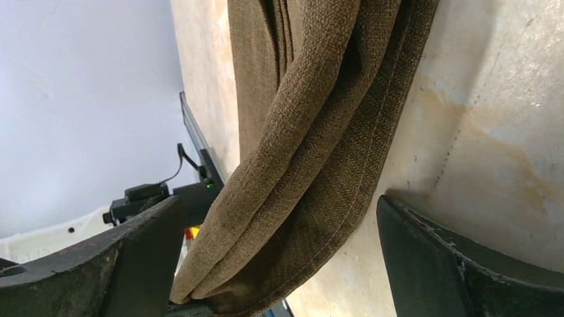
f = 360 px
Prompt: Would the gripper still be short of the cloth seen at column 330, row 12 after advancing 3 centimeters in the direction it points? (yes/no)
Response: no

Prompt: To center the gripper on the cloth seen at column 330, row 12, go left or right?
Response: Should be right.

